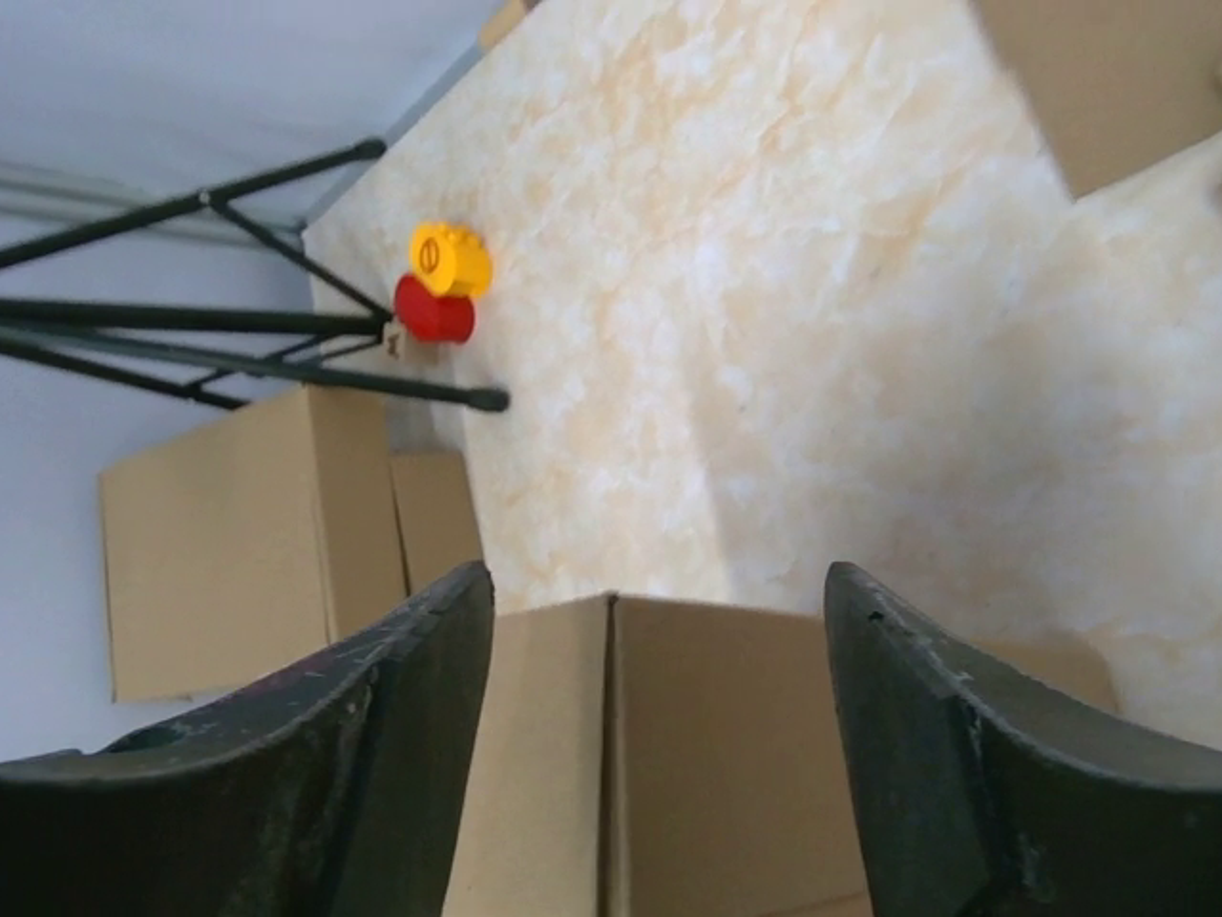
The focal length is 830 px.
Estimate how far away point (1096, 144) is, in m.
0.316
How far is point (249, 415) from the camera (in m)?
0.553
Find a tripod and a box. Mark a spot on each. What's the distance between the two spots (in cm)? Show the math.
Tripod: pixel (35, 333), depth ≈ 47.9 cm
Box: pixel (260, 562), depth ≈ 54.1 cm
Offset in the image plane ≈ 17.5 cm
Depth offset = 54.1 - 47.9 = 6.2 cm
Straight-line distance = √(offset in the image plane² + depth offset²) = √(17.5² + 6.2²) = 18.6 cm
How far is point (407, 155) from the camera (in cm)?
65.6
